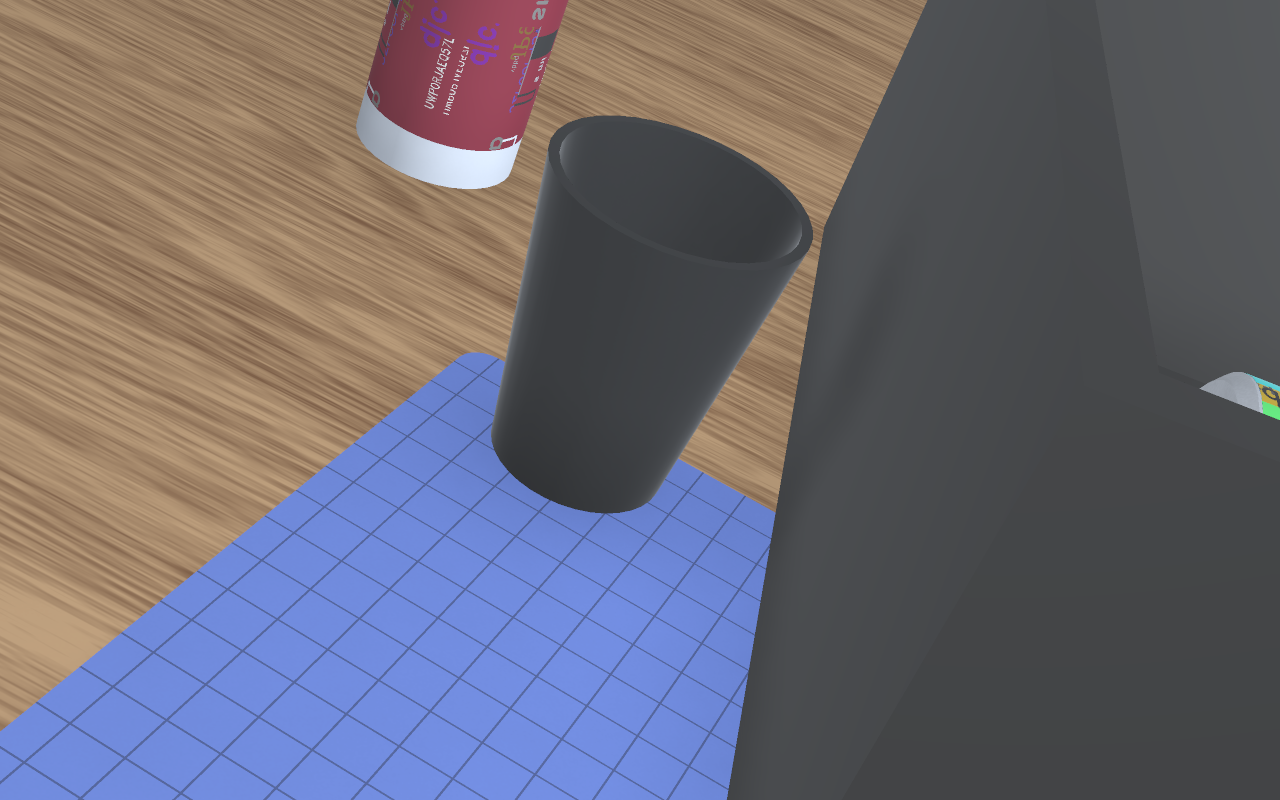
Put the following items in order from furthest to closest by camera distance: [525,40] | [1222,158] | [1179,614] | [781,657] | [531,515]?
[1222,158]
[525,40]
[531,515]
[781,657]
[1179,614]

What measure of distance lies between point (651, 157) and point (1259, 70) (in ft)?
0.785

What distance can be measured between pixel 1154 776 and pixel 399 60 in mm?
372

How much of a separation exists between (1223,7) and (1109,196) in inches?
12.14

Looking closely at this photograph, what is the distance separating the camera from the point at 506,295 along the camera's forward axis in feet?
1.803

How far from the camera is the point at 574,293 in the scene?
435 mm

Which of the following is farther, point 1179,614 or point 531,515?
point 531,515

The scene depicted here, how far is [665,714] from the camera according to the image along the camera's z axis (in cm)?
42.1

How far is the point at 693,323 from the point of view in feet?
1.417

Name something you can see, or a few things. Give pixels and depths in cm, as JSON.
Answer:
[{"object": "cup", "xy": [635, 304], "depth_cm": 42.8}]

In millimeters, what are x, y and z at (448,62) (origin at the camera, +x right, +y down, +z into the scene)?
(-61, -108, 566)

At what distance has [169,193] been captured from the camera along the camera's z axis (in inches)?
20.96

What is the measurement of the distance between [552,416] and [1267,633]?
8.88 inches

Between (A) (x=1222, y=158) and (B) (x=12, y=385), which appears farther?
(A) (x=1222, y=158)

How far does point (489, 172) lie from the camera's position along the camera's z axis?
1.958 feet

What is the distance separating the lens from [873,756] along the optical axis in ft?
0.958

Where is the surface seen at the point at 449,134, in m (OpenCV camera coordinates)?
(-0.062, -0.087, 0.580)

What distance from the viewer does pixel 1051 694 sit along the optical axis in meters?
0.279
